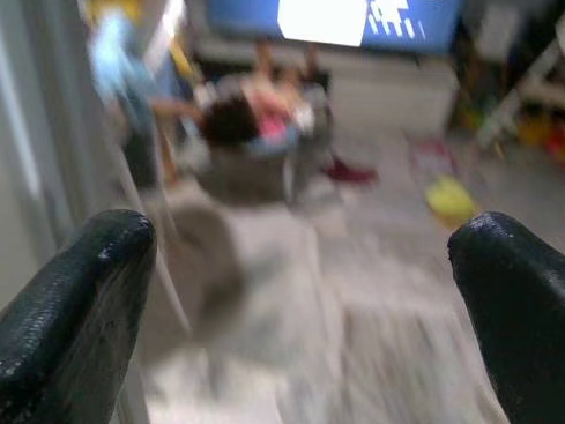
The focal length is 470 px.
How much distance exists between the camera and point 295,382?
997 millimetres

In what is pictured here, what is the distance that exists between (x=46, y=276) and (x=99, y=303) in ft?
0.042

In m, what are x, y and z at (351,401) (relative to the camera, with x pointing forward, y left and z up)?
(0.976, -0.143, -0.394)

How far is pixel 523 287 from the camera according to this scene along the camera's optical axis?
0.079 m

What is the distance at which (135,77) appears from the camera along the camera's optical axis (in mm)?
736

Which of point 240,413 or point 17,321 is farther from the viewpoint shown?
point 240,413

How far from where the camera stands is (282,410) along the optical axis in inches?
37.08

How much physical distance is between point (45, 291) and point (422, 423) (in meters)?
1.026

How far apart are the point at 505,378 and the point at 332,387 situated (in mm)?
973

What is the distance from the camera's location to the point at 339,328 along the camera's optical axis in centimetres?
113.6

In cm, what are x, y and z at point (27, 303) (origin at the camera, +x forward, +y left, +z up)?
(6.8, 3.8, -1.3)

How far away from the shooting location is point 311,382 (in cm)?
100.2

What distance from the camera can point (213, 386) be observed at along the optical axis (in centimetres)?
96.7

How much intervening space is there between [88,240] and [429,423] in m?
1.023

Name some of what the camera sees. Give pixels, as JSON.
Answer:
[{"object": "seat", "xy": [269, 144]}]

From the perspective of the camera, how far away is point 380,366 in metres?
1.056
